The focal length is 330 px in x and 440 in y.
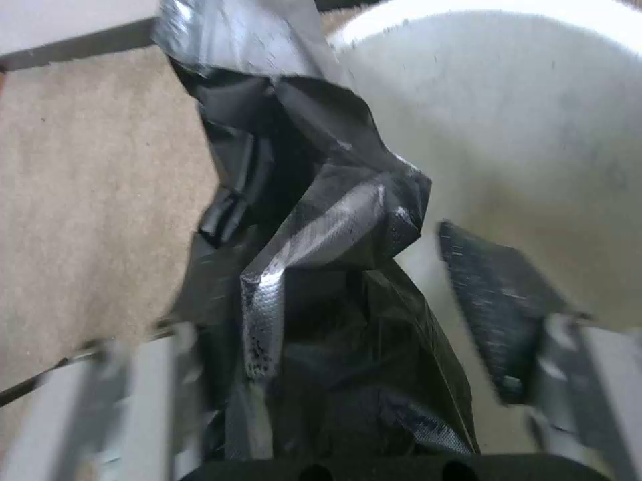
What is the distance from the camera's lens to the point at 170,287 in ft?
1.989
